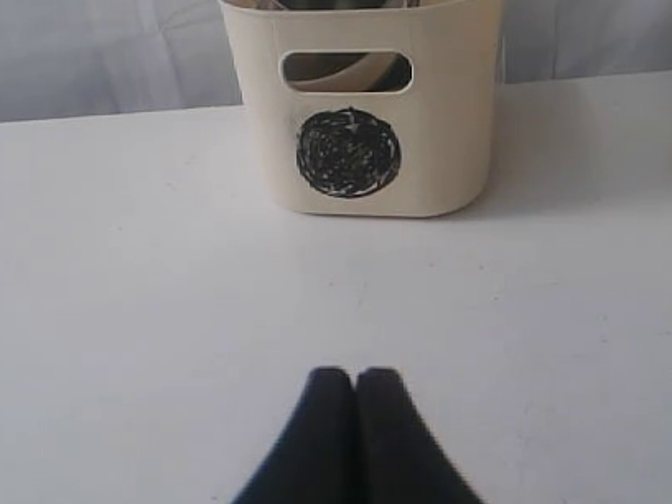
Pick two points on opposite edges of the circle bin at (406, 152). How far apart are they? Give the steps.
Actual span ≈ 15.6 cm
Opposite edges: (234, 60), (494, 68)
Apparent span = sqrt((494 - 234)^2 + (68 - 60)^2) = 260 px
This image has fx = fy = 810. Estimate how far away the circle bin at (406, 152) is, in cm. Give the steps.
Distance = focal length * actual span / apparent span = 810 * 15.6 / 260 = 48.6 cm
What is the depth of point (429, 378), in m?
0.394
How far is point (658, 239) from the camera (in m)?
0.481
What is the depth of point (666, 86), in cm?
67.7
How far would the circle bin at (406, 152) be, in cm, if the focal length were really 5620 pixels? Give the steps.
Distance = focal length * actual span / apparent span = 5620 * 15.6 / 260 = 337.2 cm
